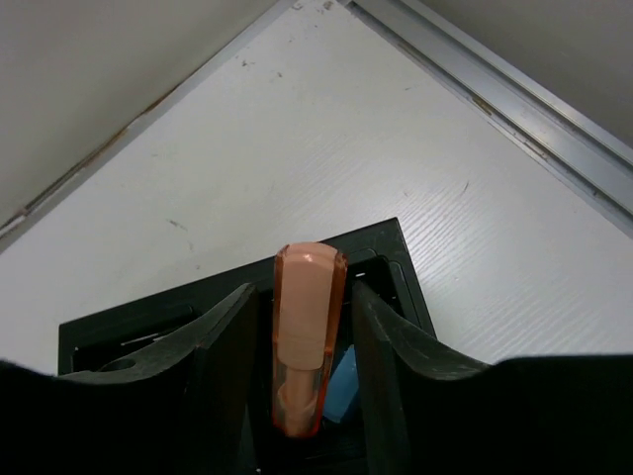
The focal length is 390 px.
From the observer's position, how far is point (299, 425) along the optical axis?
152 millimetres

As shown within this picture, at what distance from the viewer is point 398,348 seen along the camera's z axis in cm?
8.3

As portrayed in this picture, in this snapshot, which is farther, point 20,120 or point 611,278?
point 20,120

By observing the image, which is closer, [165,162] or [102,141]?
[165,162]

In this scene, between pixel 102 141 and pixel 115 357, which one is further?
pixel 102 141

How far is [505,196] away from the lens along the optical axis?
0.289m

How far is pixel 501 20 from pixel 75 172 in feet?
1.493

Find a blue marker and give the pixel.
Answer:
[341, 385]

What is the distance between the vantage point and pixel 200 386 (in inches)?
3.10

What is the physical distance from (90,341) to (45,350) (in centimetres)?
22.4

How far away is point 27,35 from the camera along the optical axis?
331 mm

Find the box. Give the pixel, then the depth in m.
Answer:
(148, 321), 0.190 m

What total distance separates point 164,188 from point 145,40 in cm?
15.3

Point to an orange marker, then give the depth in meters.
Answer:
[310, 332], 0.144 meters

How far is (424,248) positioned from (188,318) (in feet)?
0.591

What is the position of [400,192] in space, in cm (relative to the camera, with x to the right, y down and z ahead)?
(6.5, -3.8, 31.1)

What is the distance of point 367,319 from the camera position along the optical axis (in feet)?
0.354

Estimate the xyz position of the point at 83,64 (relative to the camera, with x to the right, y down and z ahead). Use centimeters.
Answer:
(-22.6, -16.9, 37.2)

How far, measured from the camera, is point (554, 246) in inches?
10.64

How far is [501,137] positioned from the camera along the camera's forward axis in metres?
0.302
